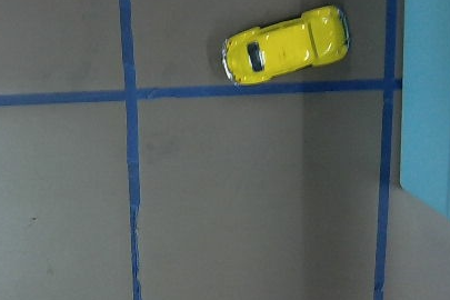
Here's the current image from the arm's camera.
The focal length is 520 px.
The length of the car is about 11.2cm.
